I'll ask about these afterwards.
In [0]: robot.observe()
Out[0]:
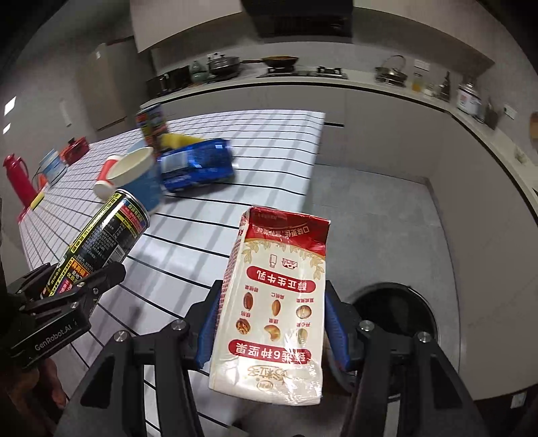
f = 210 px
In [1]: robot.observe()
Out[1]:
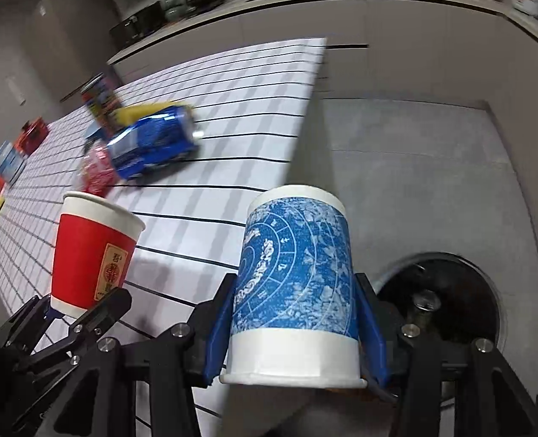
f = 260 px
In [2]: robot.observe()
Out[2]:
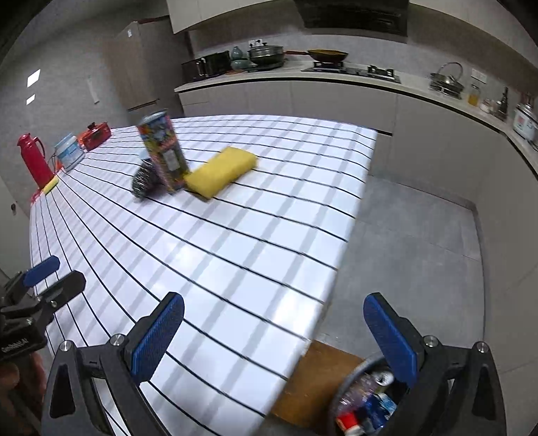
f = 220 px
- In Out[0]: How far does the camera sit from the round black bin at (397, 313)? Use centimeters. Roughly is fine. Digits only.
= 40
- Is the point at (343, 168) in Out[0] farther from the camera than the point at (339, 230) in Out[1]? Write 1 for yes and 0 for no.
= 1
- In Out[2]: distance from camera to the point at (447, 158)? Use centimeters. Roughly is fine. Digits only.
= 113
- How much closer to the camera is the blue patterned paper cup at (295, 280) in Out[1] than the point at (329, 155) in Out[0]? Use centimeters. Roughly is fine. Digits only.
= 161
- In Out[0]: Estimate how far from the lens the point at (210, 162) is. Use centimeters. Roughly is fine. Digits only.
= 26
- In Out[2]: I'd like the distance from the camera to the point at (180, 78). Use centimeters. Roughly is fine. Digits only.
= 198
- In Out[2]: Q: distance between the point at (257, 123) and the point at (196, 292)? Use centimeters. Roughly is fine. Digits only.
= 41
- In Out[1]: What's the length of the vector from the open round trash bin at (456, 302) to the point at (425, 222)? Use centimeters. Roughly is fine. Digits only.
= 78
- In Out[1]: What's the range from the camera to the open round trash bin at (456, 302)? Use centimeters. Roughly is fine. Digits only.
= 37
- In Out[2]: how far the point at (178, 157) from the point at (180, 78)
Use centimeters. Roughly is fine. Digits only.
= 246
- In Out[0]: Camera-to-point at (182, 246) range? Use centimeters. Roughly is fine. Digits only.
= 23
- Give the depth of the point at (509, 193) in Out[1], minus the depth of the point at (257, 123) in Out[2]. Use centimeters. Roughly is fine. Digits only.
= 47
